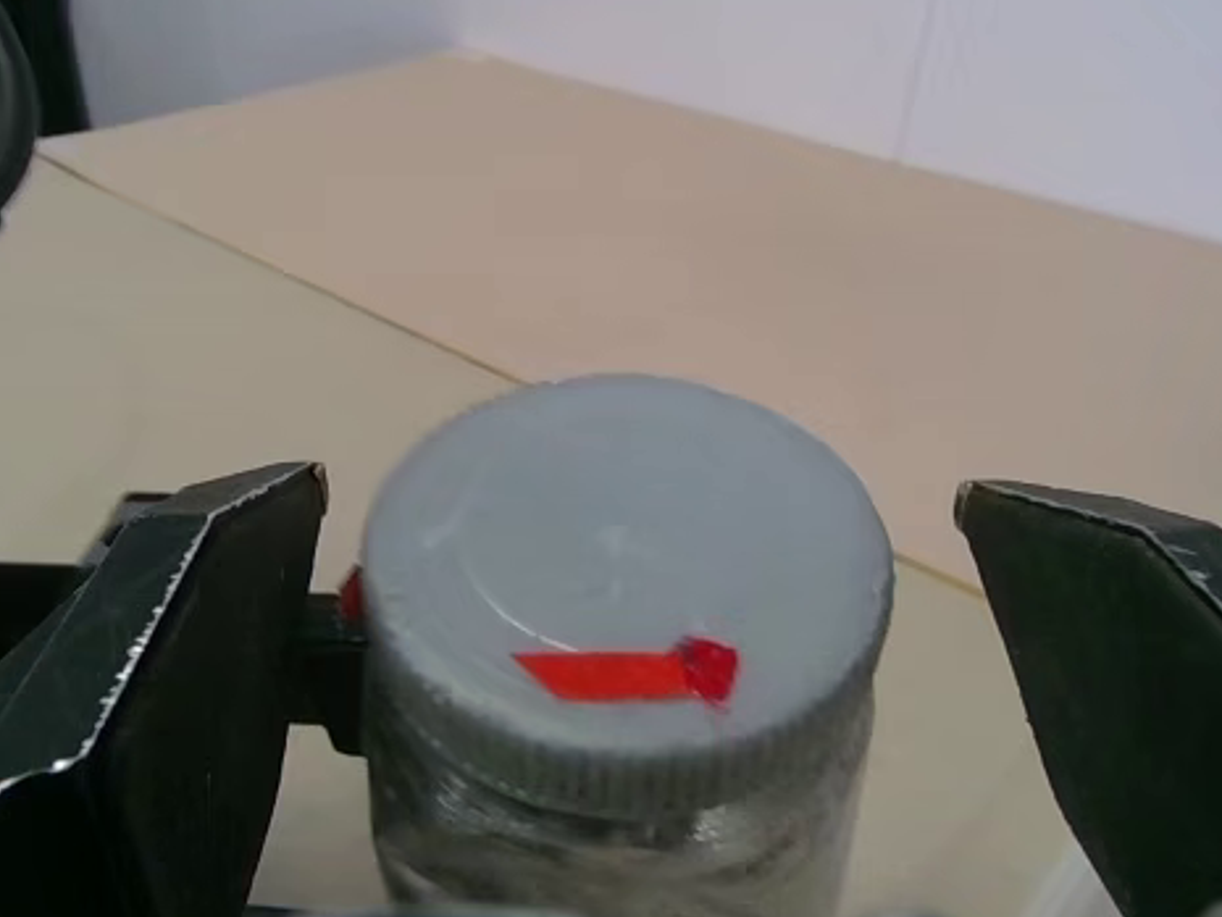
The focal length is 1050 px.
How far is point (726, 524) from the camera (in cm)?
8.5
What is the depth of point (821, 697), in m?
0.08
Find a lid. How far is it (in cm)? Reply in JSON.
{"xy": [626, 560], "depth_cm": 8.1}
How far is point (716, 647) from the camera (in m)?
0.08
